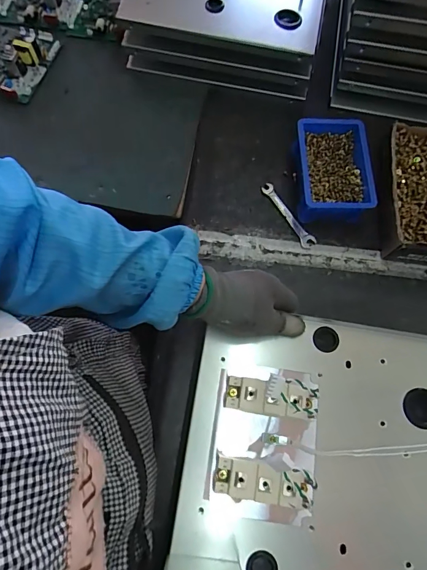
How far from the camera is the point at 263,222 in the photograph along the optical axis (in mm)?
568

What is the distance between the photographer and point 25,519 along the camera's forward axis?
0.554ft

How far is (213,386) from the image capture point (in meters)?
0.42

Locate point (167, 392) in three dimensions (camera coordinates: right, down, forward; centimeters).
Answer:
(-5.9, 13.5, 47.9)

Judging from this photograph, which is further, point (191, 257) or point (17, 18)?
point (17, 18)

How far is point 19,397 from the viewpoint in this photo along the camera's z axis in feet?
0.59

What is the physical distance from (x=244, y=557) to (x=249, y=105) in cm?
62.8

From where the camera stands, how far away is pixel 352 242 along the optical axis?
56.6cm

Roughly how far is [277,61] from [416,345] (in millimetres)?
470

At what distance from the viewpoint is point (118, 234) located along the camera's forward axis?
0.34m

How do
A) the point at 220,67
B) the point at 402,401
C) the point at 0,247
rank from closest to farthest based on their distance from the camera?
1. the point at 0,247
2. the point at 402,401
3. the point at 220,67

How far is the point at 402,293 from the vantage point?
544 mm

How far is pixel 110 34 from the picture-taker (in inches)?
26.18

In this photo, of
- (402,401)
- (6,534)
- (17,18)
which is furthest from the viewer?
(17,18)

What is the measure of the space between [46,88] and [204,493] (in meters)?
0.65

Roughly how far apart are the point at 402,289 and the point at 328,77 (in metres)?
0.37

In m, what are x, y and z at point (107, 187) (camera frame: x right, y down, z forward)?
(-0.160, -0.147, 0.570)

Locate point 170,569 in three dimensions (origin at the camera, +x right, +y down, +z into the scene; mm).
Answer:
(-41, 268, 357)

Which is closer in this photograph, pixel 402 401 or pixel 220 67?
pixel 402 401

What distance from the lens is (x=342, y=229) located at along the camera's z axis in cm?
56.9

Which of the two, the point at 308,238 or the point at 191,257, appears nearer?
the point at 191,257

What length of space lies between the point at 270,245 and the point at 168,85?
333mm

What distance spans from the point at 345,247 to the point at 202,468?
362mm
